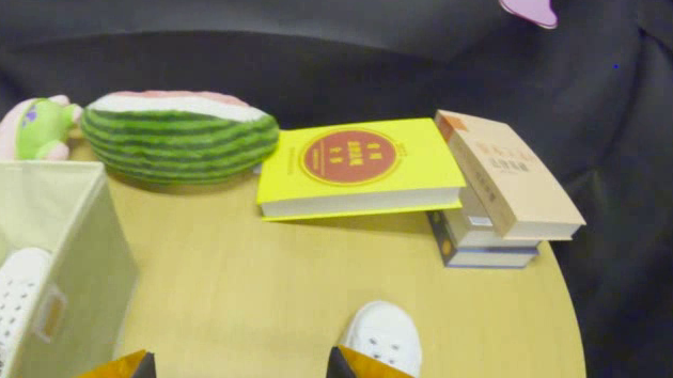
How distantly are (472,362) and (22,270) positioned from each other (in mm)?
545

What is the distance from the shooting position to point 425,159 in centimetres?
42.8

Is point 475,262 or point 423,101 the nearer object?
point 475,262

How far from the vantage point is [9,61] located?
18.06 inches

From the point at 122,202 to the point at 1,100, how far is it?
59.9 cm

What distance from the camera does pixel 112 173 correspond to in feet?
1.502

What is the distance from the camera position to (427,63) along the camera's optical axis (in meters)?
0.588

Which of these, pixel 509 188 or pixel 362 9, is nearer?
pixel 509 188

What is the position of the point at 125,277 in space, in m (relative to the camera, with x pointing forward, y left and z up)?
(0.286, 0.207, -0.101)

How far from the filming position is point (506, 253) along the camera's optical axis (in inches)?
17.55

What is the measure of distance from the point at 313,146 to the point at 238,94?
223 mm

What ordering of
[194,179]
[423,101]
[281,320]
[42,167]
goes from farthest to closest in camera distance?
[423,101], [194,179], [281,320], [42,167]

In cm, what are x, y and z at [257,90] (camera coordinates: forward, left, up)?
(59.8, 13.4, 21.0)

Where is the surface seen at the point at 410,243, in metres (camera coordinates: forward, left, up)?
(0.468, -0.106, -0.084)

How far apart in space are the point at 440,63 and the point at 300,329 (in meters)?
0.560

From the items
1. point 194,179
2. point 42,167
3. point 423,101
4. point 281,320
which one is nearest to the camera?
point 42,167

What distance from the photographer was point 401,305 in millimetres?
384

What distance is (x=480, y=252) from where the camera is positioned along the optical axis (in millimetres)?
437

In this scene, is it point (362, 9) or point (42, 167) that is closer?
point (42, 167)

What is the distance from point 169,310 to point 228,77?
47.0cm

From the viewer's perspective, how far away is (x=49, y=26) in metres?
0.440

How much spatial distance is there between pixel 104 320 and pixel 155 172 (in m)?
0.243

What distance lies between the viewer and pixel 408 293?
0.401 m
